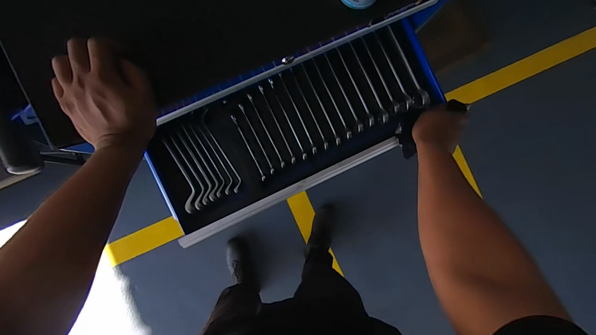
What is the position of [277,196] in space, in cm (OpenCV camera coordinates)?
(-3.8, 5.2, 47.8)

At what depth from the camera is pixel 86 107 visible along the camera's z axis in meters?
0.31

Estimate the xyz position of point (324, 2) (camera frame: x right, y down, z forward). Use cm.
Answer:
(3.8, -24.1, 38.2)

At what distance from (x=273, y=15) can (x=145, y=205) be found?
1.17m

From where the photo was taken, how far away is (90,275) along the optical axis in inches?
10.24

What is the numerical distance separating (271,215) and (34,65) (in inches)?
39.38

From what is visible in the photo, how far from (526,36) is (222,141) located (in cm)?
196.4

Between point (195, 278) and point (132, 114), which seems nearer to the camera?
point (132, 114)

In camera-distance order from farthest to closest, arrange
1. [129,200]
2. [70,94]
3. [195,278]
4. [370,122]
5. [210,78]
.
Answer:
[195,278]
[129,200]
[370,122]
[210,78]
[70,94]

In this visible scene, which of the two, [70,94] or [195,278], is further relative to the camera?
[195,278]

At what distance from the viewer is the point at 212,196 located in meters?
0.50

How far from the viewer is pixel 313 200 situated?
126.1 centimetres

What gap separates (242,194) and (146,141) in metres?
0.21

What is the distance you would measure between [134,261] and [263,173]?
1049 mm

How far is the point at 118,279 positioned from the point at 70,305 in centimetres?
116.5

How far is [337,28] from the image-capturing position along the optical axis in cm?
39.5

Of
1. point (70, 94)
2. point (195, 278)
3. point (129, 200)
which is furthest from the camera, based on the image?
point (195, 278)

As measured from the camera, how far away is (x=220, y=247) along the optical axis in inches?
54.22

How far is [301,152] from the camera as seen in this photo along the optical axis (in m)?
0.52

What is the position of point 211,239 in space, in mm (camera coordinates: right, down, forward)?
(-454, 376, 1372)

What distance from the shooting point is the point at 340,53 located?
0.54 m

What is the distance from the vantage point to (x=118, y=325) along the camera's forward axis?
1.15 meters

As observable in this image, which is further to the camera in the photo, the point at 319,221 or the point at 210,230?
the point at 319,221
